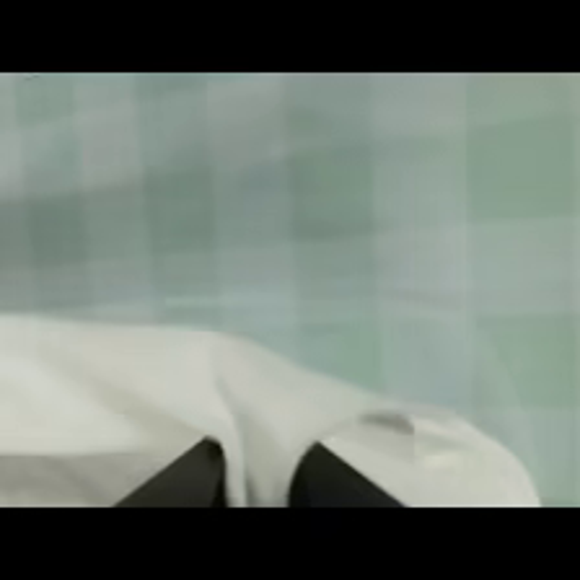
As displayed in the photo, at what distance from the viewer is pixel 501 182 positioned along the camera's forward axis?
24.1 cm

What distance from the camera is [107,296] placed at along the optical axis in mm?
320

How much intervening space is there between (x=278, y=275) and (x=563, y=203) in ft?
0.401

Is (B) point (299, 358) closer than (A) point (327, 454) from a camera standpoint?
No

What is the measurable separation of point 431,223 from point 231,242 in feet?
0.307

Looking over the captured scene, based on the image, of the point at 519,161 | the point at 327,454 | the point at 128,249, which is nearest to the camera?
the point at 327,454

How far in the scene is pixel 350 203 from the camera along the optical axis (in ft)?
0.871

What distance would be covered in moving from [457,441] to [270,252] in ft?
0.388

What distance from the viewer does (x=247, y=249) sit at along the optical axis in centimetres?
28.7

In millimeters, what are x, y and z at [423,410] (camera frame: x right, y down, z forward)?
(74, 38, 257)

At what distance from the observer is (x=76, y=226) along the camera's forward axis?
12.66 inches

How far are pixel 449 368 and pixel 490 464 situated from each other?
43mm

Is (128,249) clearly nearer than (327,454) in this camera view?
No

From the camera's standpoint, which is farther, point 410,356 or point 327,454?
point 410,356

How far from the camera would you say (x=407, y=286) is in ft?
0.854

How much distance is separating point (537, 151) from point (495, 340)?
0.077 m

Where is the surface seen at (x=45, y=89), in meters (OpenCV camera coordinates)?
(-0.110, -0.125, 0.319)

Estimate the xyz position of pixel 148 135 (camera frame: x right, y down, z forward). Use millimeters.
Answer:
(-52, -95, 300)

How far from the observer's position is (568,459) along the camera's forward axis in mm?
243

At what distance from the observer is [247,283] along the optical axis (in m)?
0.289

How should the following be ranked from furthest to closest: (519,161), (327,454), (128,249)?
(128,249)
(519,161)
(327,454)

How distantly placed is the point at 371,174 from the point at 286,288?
0.064 meters

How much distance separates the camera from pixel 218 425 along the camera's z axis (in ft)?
0.928
